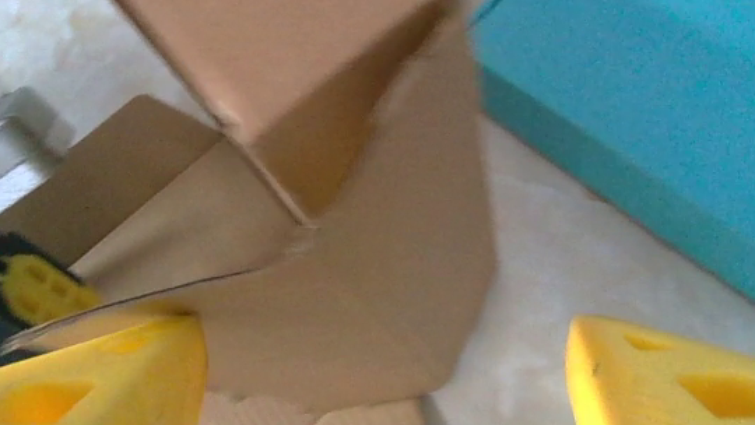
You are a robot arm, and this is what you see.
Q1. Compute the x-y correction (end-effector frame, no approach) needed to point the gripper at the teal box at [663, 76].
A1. right: 109 mm, then up: 1 mm

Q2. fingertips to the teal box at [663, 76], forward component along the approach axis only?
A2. 133 mm

